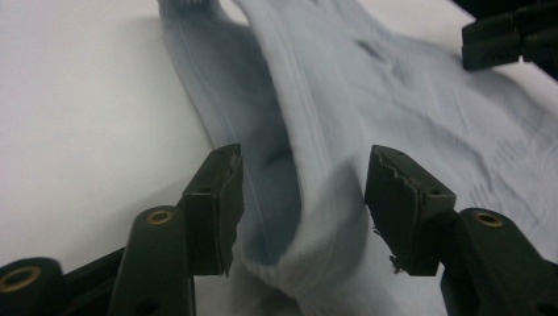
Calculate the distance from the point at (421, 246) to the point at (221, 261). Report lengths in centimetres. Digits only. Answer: 5.3
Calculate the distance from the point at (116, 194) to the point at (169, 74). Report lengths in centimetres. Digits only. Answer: 8.2
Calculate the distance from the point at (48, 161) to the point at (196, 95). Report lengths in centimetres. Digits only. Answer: 7.9
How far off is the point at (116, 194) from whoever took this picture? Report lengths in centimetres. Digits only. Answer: 13.0
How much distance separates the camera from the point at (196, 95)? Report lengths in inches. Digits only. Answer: 6.6
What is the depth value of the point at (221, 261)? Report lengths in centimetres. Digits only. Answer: 7.7
